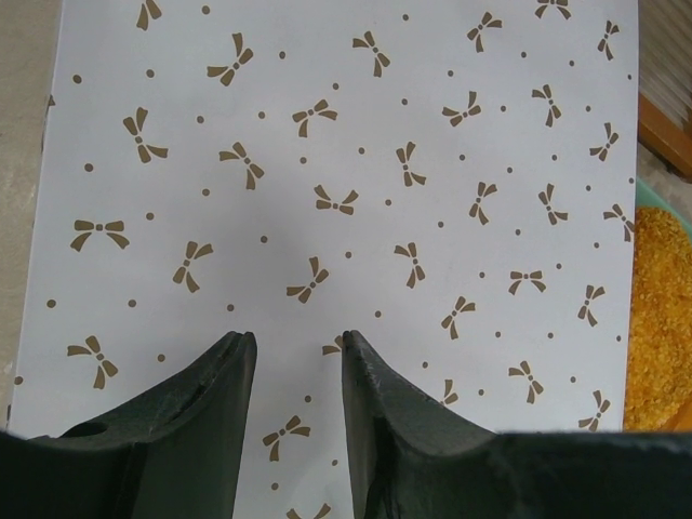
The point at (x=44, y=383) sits 14.1 centimetres from the camera.
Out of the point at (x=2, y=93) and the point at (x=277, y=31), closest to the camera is the point at (x=277, y=31).
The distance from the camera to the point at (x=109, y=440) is 6.1 centimetres.
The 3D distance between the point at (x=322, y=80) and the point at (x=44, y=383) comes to 14.2 centimetres.
